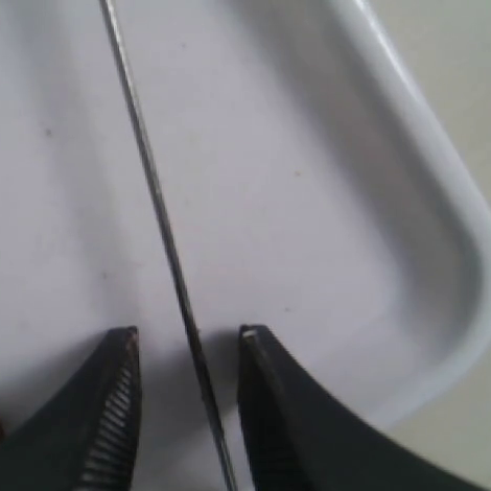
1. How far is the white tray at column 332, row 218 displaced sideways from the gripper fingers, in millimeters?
Right by 32 millimeters
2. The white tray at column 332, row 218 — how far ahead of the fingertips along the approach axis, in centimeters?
0.7 centimeters
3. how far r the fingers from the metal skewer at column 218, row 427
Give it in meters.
0.019 meters
